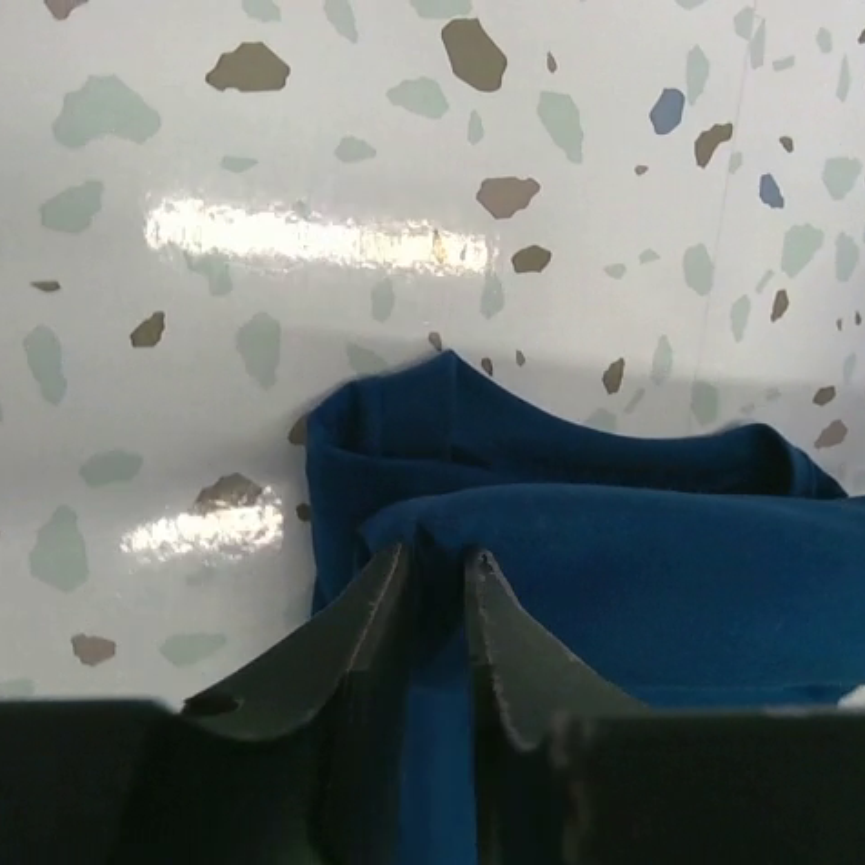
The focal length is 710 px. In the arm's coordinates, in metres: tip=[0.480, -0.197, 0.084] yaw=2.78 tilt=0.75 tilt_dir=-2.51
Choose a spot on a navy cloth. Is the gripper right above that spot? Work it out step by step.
Navy cloth: pixel (711, 571)
Where the gripper would land: (436, 558)
Error right in the image ≈ 0.073 m
Error up in the image ≈ -0.014 m
Image right, in the arm's axes = (cos(yaw), sin(yaw)) = (cos(2.78), sin(2.78)) = (-0.935, 0.354)
Image up, in the arm's axes = (-sin(yaw), cos(yaw)) = (-0.354, -0.935)
Move = error right · image right + error up · image up = 0.073 · (-0.935, 0.354) + (-0.014) · (-0.354, -0.935) = (-0.063, 0.039) m
Target = tip + move = (0.480, -0.197) + (-0.063, 0.039) = (0.417, -0.158) m
Distance to move = √((-0.063)² + 0.039²) = 0.074 m
Lined up (within 0.02 m)? 0.074 ≥ 0.02, so no
